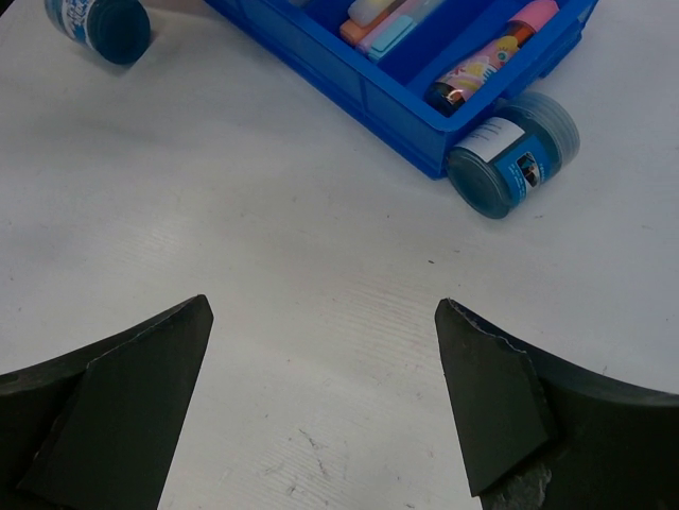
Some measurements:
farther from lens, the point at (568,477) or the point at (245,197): the point at (245,197)
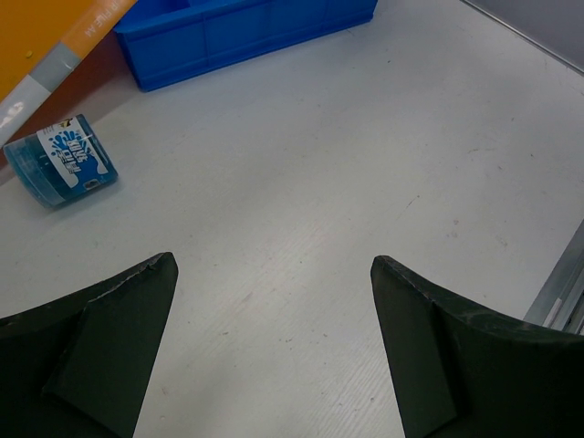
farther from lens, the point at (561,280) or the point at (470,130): the point at (470,130)
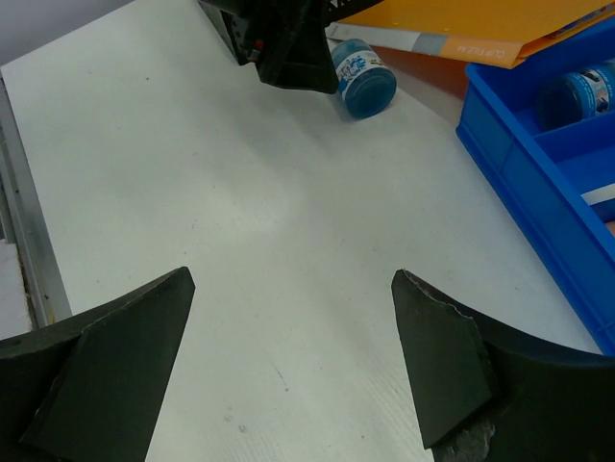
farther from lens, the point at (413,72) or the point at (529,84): the point at (413,72)
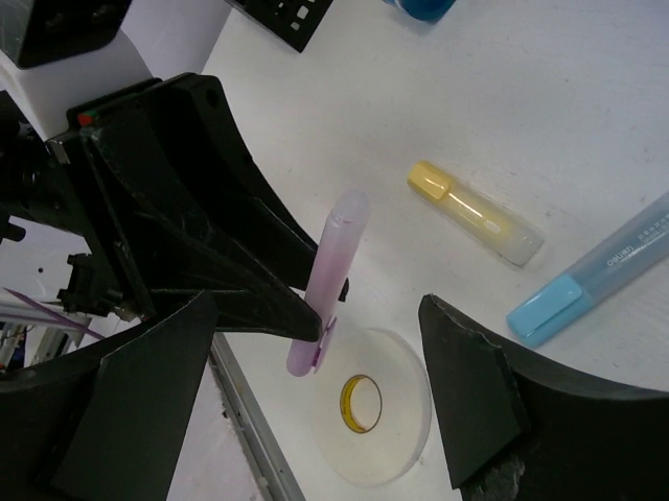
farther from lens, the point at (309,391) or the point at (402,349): the point at (309,391)
